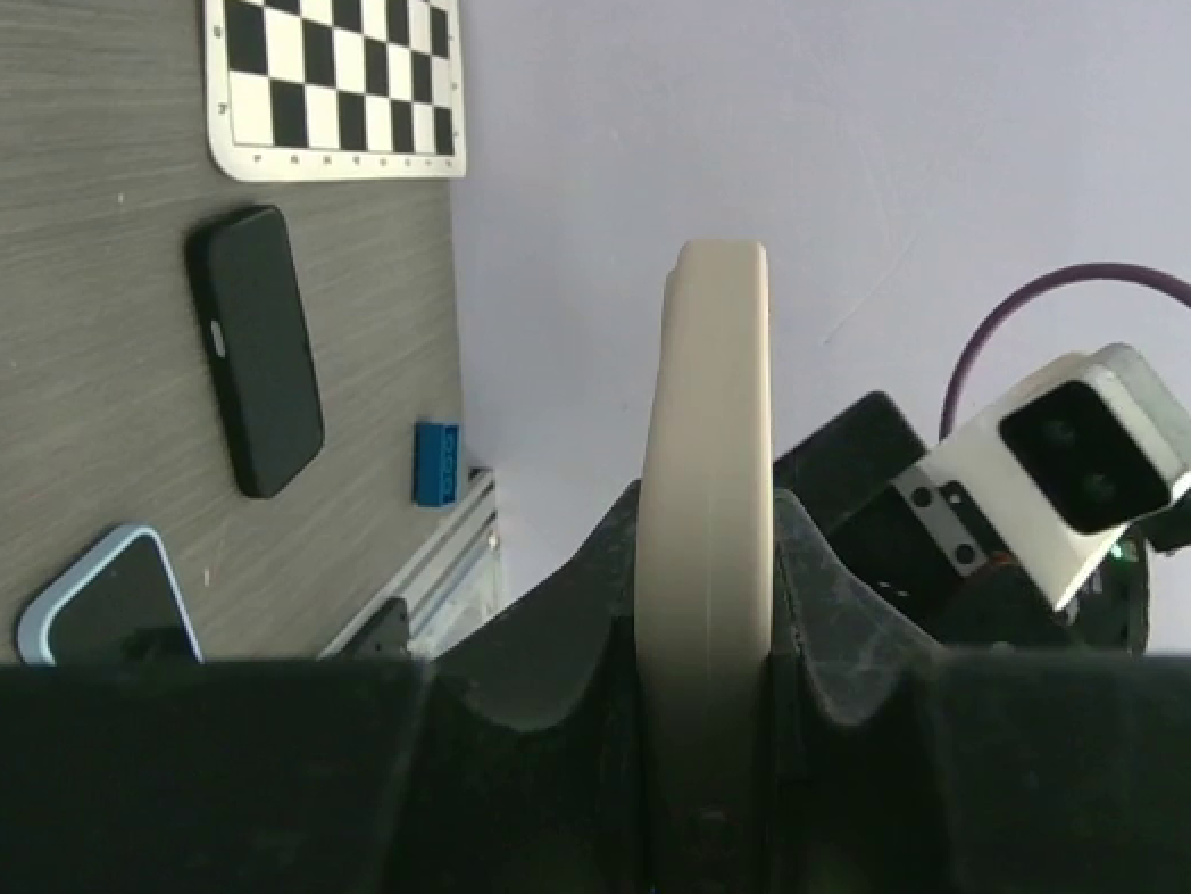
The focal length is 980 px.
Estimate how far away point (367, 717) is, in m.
0.034
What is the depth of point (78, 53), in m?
0.404
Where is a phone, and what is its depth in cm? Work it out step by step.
Position in the image: (255, 337)
Opposite edges: (231, 216), (283, 486)
Span in the image = √((283 − 231)² + (486 − 216)²) = 275 px
True span ≈ 15.3 cm
Distance from the camera = focal length × true span / span in the image = 980 × 15.3 / 275 = 54.5 cm
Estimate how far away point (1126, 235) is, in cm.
78.6
